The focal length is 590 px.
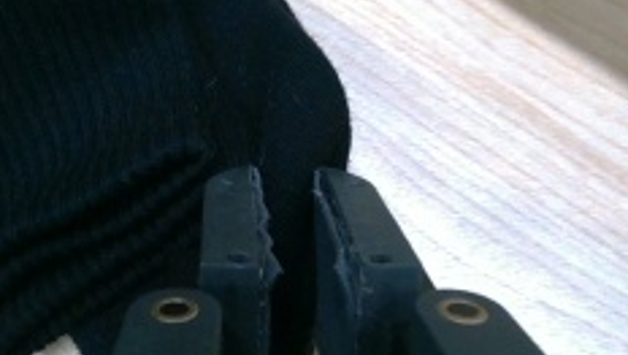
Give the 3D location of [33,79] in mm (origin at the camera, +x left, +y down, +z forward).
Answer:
(50, -17, 99)

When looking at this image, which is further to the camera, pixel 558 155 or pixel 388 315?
pixel 558 155

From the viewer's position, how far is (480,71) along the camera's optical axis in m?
0.14

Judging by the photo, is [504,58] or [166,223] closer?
[166,223]

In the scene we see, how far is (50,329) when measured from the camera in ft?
0.34

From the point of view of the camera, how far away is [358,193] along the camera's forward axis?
88 mm

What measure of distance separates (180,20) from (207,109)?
0.74 inches

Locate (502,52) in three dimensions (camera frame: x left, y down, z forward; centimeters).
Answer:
(-4.3, -2.9, 14.3)

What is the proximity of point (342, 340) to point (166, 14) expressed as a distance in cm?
6.9

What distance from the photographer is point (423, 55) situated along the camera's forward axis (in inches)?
5.65

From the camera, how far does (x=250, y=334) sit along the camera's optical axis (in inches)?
2.63

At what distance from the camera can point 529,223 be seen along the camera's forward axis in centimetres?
13.4

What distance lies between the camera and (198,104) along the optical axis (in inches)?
4.17

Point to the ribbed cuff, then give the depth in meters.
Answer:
(55, 218), 0.097 meters

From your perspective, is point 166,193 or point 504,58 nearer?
point 166,193

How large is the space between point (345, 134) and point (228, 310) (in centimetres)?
5.0

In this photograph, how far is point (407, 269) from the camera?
6.9cm
